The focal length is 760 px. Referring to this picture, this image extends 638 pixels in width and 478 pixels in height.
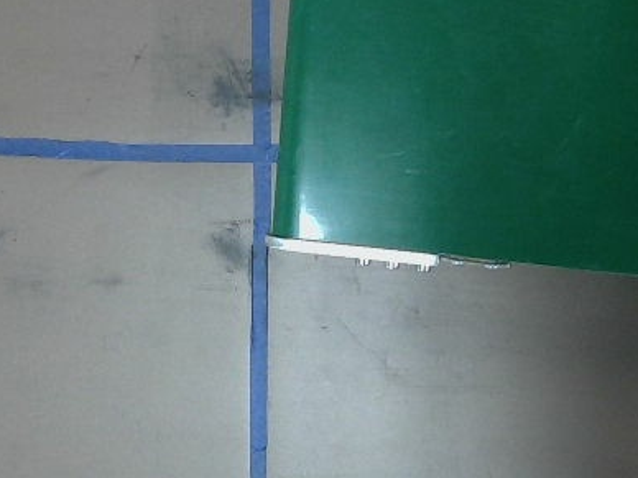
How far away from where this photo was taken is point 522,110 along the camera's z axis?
0.335m

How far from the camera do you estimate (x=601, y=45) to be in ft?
1.075

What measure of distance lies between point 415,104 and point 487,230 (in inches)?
2.58

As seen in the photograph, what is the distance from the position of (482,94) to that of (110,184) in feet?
0.727

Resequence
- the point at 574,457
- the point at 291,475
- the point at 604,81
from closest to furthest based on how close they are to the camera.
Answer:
the point at 604,81, the point at 574,457, the point at 291,475

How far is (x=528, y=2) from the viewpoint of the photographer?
0.331m

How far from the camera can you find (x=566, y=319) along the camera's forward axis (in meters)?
0.409

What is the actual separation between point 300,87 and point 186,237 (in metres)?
0.131

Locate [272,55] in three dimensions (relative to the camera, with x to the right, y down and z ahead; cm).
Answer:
(-2.5, -10.0, 42.0)

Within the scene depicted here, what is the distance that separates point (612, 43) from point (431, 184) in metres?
0.099

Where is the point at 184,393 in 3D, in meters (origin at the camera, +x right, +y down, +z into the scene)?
(-0.079, 0.091, 0.451)

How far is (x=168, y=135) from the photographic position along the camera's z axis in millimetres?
435

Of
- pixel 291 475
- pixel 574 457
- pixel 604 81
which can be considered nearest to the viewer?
pixel 604 81

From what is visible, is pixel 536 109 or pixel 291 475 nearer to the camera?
pixel 536 109

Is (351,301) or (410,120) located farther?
(351,301)

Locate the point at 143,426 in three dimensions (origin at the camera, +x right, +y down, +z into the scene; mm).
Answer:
(-104, 112, 458)

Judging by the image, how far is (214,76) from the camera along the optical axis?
16.81 inches

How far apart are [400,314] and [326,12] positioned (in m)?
0.170

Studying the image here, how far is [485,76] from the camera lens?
336 millimetres

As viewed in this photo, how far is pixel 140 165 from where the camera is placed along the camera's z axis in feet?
1.443

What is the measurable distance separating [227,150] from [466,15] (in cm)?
15.7

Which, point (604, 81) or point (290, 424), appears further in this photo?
point (290, 424)

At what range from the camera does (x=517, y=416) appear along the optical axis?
0.420 m
